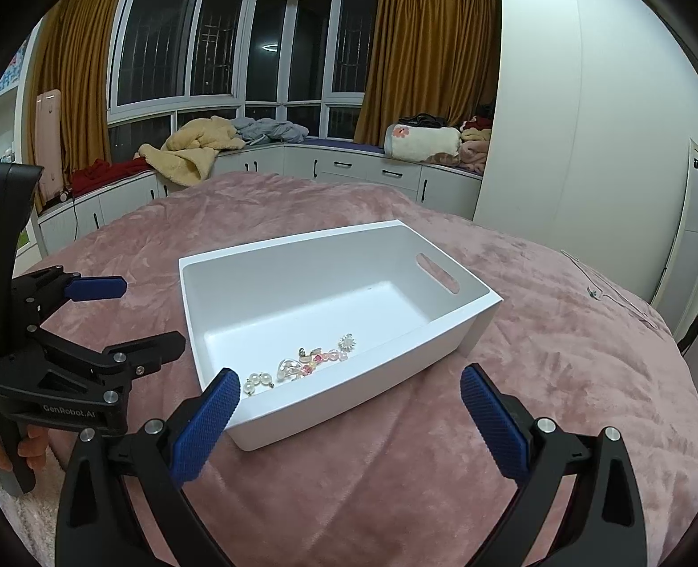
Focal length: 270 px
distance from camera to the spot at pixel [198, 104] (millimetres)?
1590 mm

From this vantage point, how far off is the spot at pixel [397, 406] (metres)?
0.259 m

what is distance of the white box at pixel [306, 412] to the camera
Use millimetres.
191 mm

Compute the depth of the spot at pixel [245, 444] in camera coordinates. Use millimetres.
179 mm

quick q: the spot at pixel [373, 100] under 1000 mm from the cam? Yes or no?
No

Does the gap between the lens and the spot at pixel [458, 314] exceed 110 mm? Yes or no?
Yes

